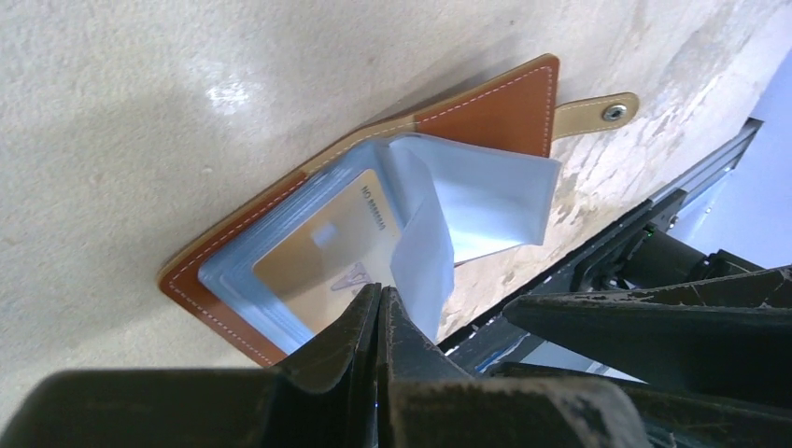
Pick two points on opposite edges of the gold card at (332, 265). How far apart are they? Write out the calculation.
Physical size ≈ 5.4 cm
Edge pixels: (286, 305), (392, 215)
Size in pixels = √((392 - 286)² + (305 - 215)²) = 139 px
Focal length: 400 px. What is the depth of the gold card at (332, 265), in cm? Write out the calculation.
Depth = focal length × physical size / size in pixels = 400 × 5.4 / 139 = 15.5 cm
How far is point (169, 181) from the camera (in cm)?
11.2
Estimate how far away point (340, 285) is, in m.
0.162
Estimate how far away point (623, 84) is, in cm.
24.8
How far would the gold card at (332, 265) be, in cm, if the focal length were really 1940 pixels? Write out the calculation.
Depth = focal length × physical size / size in pixels = 1940 × 5.4 / 139 = 75.4 cm
